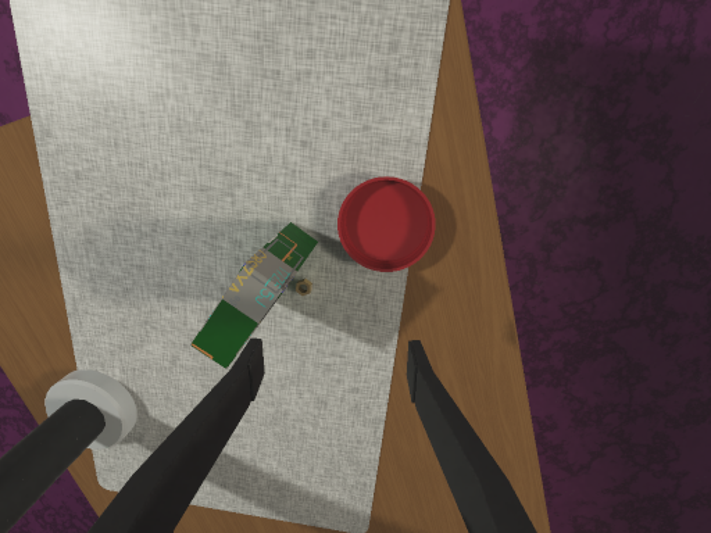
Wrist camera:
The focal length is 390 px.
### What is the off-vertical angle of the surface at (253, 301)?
90 deg

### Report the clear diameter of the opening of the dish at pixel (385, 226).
7.2 cm

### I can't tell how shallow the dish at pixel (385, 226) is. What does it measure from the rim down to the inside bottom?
1.3 cm

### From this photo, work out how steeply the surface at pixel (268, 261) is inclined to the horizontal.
90 deg

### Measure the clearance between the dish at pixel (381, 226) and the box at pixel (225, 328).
2.2 cm

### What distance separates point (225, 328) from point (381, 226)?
14.4 cm

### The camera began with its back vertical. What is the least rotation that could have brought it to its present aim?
69 deg

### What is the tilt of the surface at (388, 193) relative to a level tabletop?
0 deg

